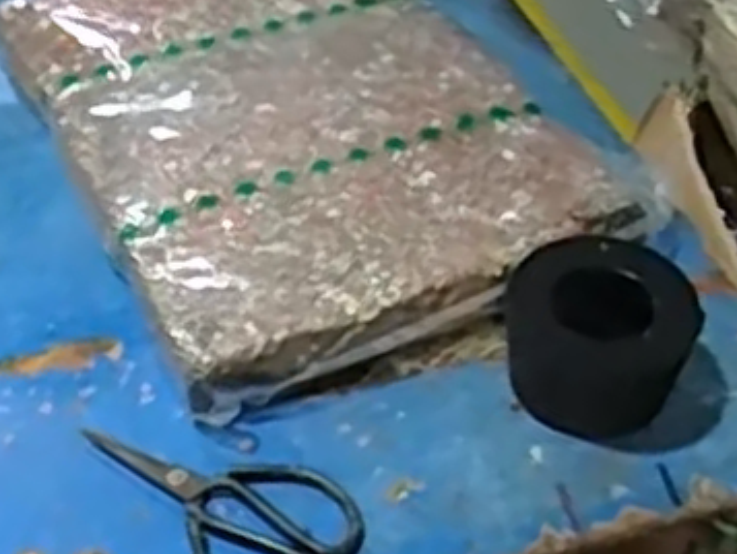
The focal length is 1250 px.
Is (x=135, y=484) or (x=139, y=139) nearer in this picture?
(x=135, y=484)

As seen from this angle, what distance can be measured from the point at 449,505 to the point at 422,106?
0.35 m

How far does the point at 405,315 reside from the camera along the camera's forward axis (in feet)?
2.76

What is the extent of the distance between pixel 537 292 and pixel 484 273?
0.175 ft

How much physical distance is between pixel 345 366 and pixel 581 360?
15.3cm

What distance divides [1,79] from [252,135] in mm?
322

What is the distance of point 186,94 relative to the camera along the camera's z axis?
3.331 feet

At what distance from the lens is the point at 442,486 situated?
790mm

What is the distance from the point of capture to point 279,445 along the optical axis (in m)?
0.81

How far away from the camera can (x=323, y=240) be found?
0.87m

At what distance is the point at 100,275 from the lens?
925 mm

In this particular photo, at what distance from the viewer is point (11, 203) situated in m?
0.99

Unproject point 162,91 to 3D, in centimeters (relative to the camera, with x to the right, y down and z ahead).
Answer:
(-17.0, -15.2, 101.7)

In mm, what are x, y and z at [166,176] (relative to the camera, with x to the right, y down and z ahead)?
(-152, -75, 934)

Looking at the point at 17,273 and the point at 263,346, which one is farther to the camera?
the point at 17,273

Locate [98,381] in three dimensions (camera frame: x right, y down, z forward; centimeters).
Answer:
(-18.5, 7.2, 85.0)

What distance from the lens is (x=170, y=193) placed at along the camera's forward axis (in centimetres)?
91.8

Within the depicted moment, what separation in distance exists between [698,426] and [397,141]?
0.992ft

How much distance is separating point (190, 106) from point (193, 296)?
9.17 inches

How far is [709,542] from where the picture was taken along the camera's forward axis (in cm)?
92.0

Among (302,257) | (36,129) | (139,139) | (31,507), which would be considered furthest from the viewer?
(36,129)

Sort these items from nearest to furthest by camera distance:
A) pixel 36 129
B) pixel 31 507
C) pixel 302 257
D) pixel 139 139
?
1. pixel 31 507
2. pixel 302 257
3. pixel 139 139
4. pixel 36 129

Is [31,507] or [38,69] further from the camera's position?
[38,69]
